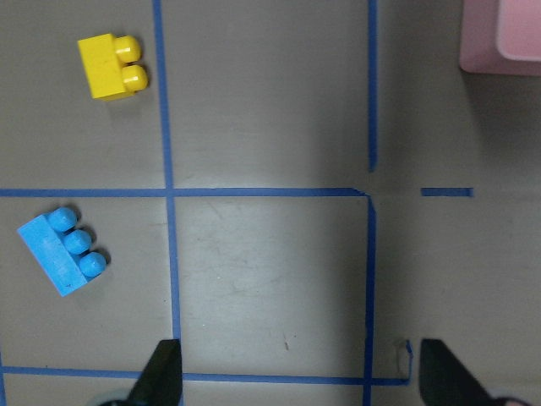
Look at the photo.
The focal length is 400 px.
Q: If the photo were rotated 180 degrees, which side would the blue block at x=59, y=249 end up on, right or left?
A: right
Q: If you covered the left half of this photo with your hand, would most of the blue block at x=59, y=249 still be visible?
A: no
